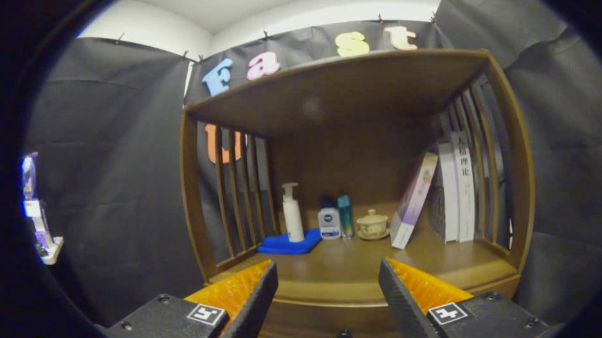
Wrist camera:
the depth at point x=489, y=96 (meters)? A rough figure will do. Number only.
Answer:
0.64
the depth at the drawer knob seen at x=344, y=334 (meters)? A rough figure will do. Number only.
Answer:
0.22
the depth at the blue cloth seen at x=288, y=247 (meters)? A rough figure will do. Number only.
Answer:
0.49
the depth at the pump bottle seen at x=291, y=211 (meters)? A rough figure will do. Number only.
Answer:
0.57
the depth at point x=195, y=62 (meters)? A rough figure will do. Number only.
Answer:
1.34
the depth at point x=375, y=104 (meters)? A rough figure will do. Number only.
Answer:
0.43
